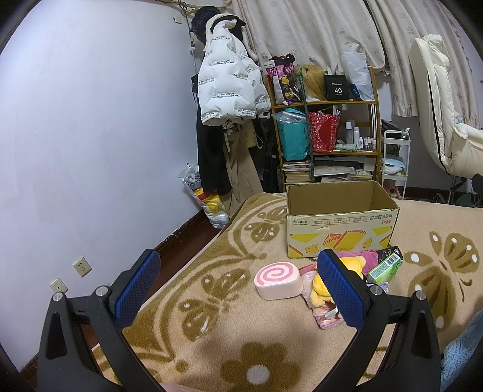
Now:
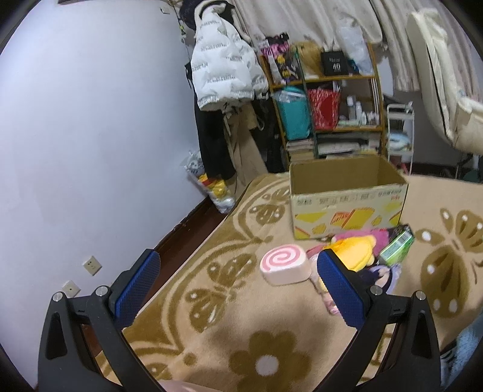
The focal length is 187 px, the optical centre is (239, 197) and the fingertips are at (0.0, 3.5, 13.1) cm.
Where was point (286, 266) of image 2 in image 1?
[279, 281]
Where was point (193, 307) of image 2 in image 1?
[185, 316]
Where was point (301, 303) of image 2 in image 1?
[292, 317]
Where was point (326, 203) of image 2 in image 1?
[320, 224]
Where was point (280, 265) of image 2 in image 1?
[274, 280]
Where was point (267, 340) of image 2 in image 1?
[258, 351]
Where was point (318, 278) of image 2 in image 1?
[310, 292]
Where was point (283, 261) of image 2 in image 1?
[276, 277]
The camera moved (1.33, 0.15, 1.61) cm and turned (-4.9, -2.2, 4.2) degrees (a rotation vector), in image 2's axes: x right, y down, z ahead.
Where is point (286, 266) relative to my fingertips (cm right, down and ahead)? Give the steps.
Match in image 1: (279, 281)
Lens distortion: small
With the camera's turn undone = (279, 281) rotated by (4.9, 2.2, -4.2) degrees = (290, 260)
Parallax in y = 260 - 266 = -6 px, too small to triangulate
Estimated depth: about 27.1 cm
Right of the camera: about 7.4 cm
Down from the camera: about 10.8 cm
Offset = (right, down, depth) - fingertips = (7.4, 10.8, 27.1) - (0.0, 3.5, 13.1) = (7.4, 7.3, 14.0) cm
Would the fingertips close on that exact spot? no
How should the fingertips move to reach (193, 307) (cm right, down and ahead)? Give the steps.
Match in image 1: (185, 316)
Lens distortion: noticeable, but triangulation still works here
With the camera's turn undone = (185, 316) rotated by (4.9, 2.2, -4.2) degrees = (203, 297)
Parallax in x = 203 - 193 = 10 px
Pixels from centre = 203 - 239 = -36 px
Depth = (focal length * move right - pixels from centre * move ahead) / parallax = (187 * 1.33 - (-36) * 1.61) / 10 = (248.71 - (-57.96)) / 10 = 306.67 / 10 = 30.7 cm
Right of the camera: about -8.8 cm
Down from the camera: about 21.2 cm
Offset = (right, down, depth) - fingertips = (-8.8, 21.2, 30.7) - (0.0, 3.5, 13.1) = (-8.8, 17.7, 17.6) cm
Would the fingertips close on that exact spot? no
